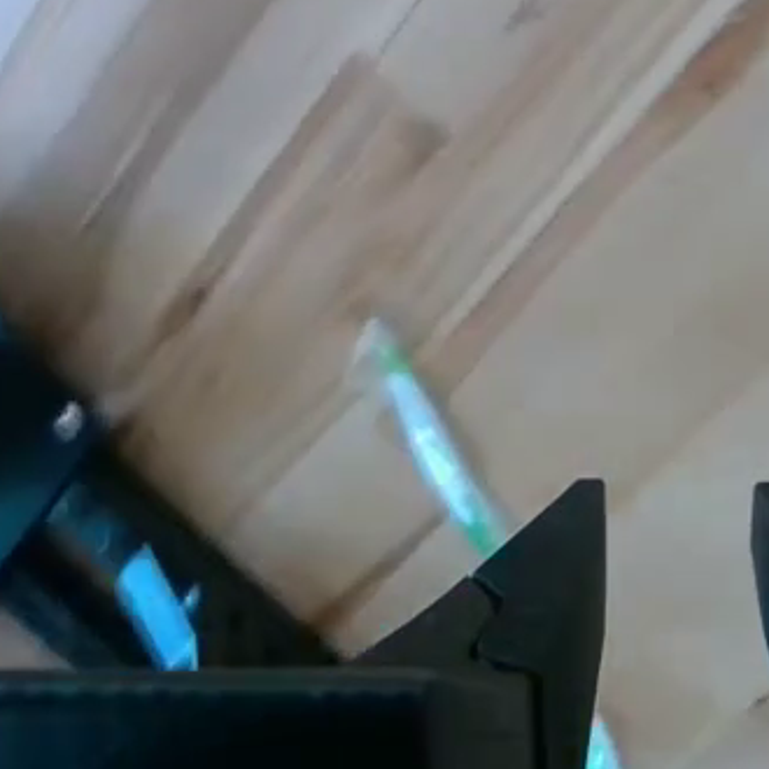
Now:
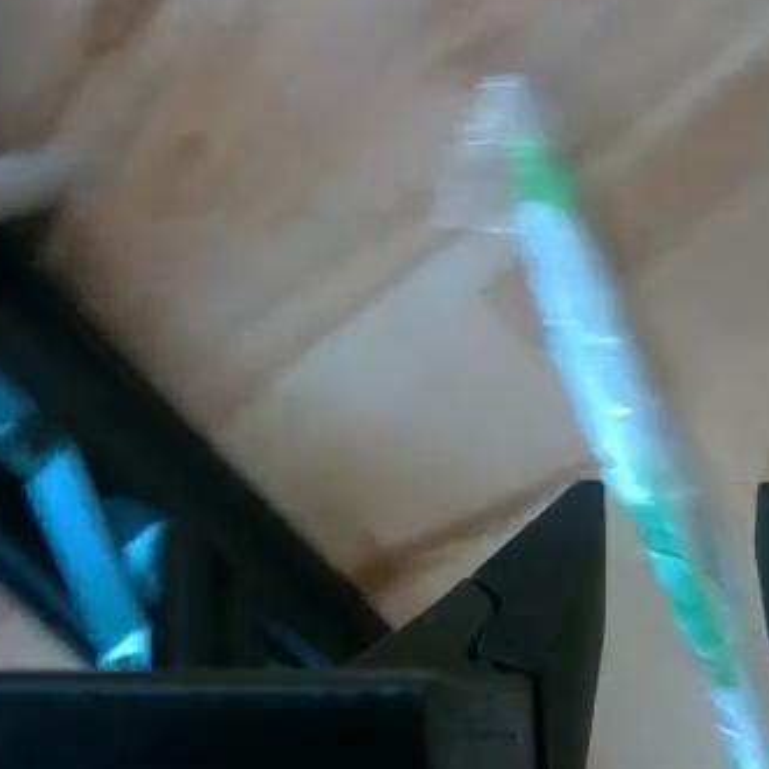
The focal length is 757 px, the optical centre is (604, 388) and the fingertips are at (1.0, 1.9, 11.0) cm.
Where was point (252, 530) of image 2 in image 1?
[252, 594]
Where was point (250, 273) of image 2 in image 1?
[243, 440]
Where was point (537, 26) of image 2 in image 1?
[385, 292]
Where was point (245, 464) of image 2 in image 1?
[242, 558]
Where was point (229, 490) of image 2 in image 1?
[236, 574]
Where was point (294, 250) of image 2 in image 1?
[268, 422]
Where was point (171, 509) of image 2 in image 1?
[206, 583]
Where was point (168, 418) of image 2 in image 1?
[201, 531]
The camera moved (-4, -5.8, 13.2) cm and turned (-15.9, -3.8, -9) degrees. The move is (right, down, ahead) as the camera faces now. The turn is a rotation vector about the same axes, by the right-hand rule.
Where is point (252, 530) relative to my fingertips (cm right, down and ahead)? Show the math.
Same point in image 1: (252, 594)
Lens distortion: small
Without the rotation = (252, 594) rotated by (15.9, 3.8, 9) degrees = (309, 327)
Shift in y = 327 - 530 = -203 px
Pixels from centre = 327 - 388 = -61 px
Depth = (focal length × move down - pixels from centre × move ahead) / shift = (757 × (-5.8) - (-61) × 13.2) / (-203) = (-4390.6 - (-805.2)) / (-203) = -3585.4 / (-203) = 17.7 cm
Right of the camera = (x - centre x) × depth / focal length = (252 - 604) × 17.7 / 757 = -8.2 cm
Down from the camera = (y - centre y) × depth / focal length = (530 - 388) × 17.7 / 757 = 3.3 cm
From the fingertips = (right, down, depth) - fingertips = (-8.2, 3.3, 17.7) - (1.0, 1.9, 11.0) = (-9.2, 1.4, 6.7) cm
Is that point where the fingertips would close? no
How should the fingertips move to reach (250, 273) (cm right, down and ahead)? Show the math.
Same point in image 1: (243, 440)
Lens distortion: small
Without the rotation = (243, 440) rotated by (15.9, 3.8, 9) degrees = (306, 176)
Shift in y = 176 - 273 = -97 px
Pixels from centre = 176 - 388 = -212 px
Depth = (focal length × move down - pixels from centre × move ahead) / shift = (757 × (-5.8) - (-212) × 13.2) / (-97) = (-4390.6 - (-2798.4)) / (-97) = -1592.2 / (-97) = 16.4 cm
Right of the camera = (x - centre x) × depth / focal length = (250 - 604) × 16.4 / 757 = -7.7 cm
Down from the camera = (y - centre y) × depth / focal length = (273 - 388) × 16.4 / 757 = -2.5 cm
From the fingertips = (right, down, depth) - fingertips = (-7.7, -2.5, 16.4) - (1.0, 1.9, 11.0) = (-8.7, -4.4, 5.4) cm
Is that point where the fingertips would close? no
